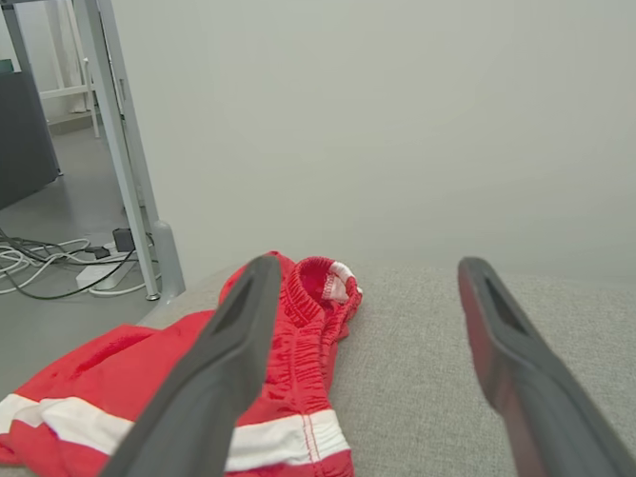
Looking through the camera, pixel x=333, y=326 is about 313 millimetres away.
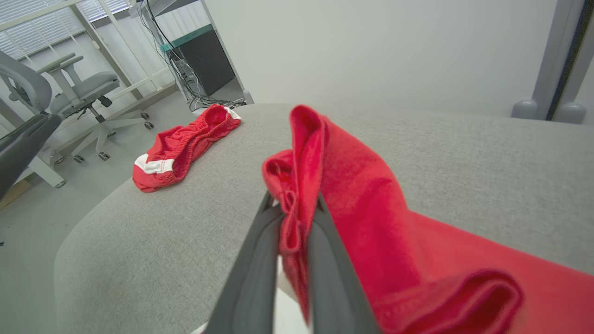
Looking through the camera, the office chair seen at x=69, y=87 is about 1515 millimetres away.
